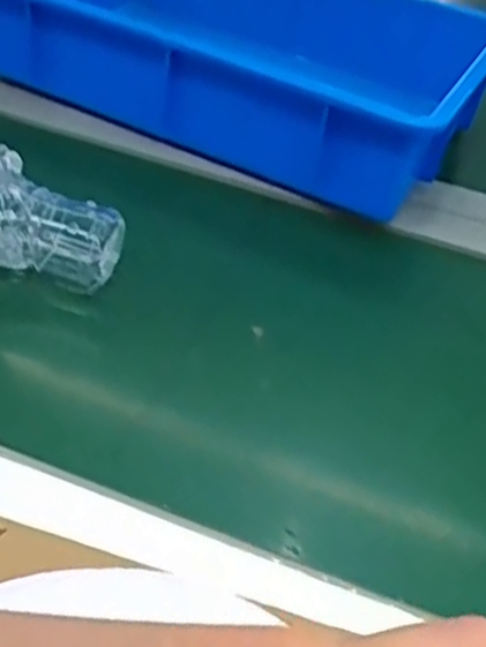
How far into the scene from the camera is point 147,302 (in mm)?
548

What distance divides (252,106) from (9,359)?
27.6 cm

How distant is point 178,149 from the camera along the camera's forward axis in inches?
26.74

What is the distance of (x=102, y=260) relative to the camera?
1.713ft

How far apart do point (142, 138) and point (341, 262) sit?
0.200 metres

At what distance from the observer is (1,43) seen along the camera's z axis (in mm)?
670

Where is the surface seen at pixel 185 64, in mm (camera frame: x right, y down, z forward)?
(-43, -193, 598)

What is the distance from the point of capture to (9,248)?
527 millimetres

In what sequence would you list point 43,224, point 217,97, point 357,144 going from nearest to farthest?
1. point 43,224
2. point 357,144
3. point 217,97

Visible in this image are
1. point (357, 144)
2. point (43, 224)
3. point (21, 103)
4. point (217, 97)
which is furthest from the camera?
point (21, 103)

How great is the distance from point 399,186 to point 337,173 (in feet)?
0.177

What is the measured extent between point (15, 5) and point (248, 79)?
189 millimetres

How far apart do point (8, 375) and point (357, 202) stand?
27.8cm

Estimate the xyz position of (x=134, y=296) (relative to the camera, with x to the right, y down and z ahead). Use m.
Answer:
(-0.073, -0.018, 0.548)

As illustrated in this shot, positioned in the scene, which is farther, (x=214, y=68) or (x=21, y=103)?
(x=21, y=103)

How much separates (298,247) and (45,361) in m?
0.199

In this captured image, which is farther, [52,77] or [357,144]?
[52,77]

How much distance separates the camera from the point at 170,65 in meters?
0.596

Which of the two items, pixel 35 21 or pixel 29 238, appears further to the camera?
pixel 35 21

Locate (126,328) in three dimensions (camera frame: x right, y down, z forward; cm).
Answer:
(-7.7, 0.3, 54.1)

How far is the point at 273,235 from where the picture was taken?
0.604 meters

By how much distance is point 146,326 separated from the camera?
542 millimetres

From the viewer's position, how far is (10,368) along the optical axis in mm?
534
